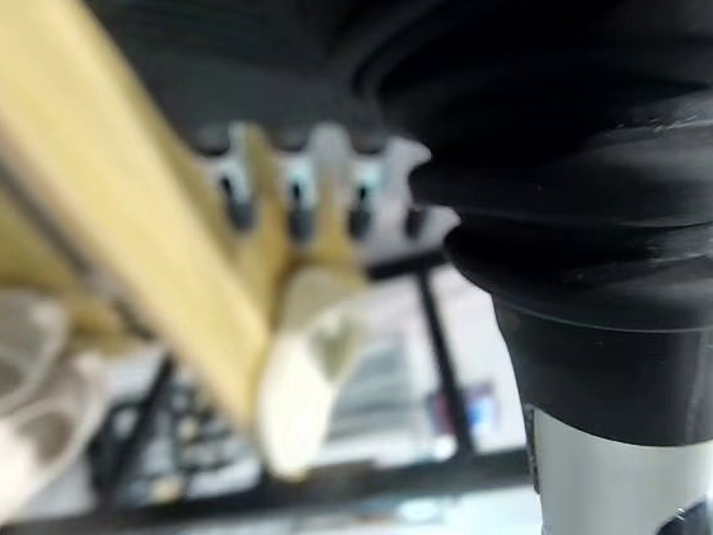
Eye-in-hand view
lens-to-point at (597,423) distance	8.6cm
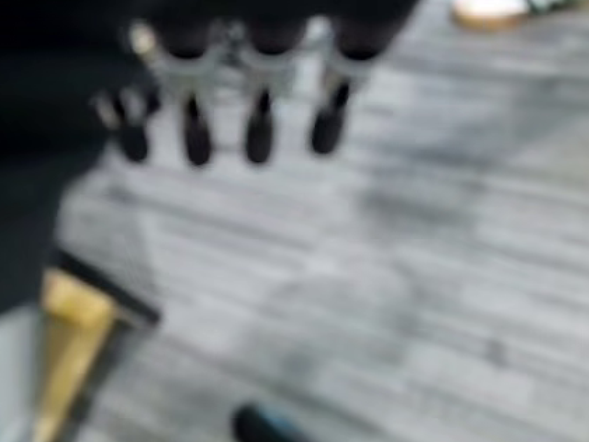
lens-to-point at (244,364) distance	66.5cm
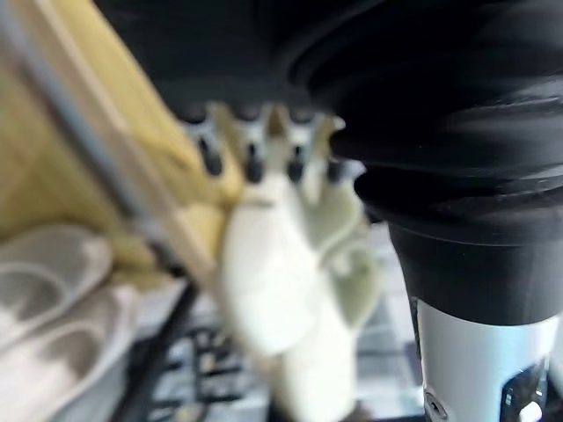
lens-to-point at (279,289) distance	20.6cm
